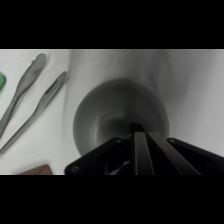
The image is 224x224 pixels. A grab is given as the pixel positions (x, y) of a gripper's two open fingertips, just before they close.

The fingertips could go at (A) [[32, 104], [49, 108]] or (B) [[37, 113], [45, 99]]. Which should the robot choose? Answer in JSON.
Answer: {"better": "A", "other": "finger_hits_object"}

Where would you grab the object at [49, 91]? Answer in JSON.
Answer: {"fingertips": [[45, 88], [57, 99]]}

